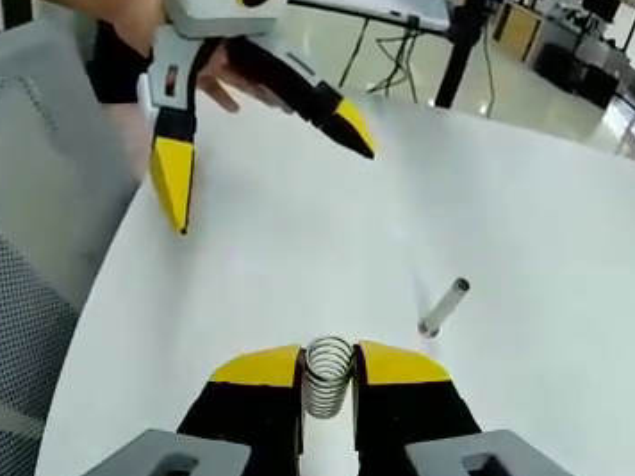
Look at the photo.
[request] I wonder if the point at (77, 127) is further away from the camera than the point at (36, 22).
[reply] yep
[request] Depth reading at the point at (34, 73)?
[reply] 20.0 centimeters
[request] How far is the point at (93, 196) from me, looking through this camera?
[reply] 27.0 centimeters
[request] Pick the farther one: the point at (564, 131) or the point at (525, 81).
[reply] the point at (525, 81)
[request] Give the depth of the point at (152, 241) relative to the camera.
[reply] 28.0 centimeters
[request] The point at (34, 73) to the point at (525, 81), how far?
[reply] 467.7 centimeters
